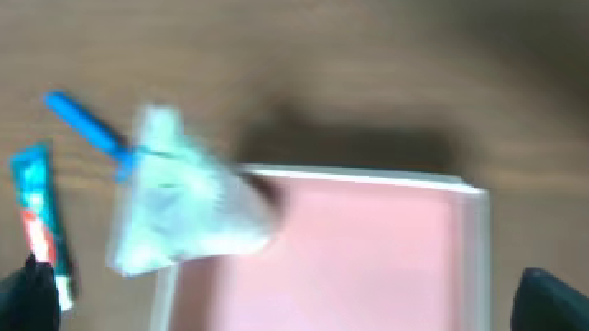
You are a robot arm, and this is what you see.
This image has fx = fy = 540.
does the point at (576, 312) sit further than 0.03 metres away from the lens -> Yes
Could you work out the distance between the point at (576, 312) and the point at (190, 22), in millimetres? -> ~458 millimetres
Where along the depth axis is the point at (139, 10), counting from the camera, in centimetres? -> ~50.0 centimetres
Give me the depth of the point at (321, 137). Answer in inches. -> ~17.6 inches
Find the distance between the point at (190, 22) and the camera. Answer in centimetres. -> ~48.8 centimetres
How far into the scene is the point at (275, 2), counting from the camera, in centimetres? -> ~47.7 centimetres
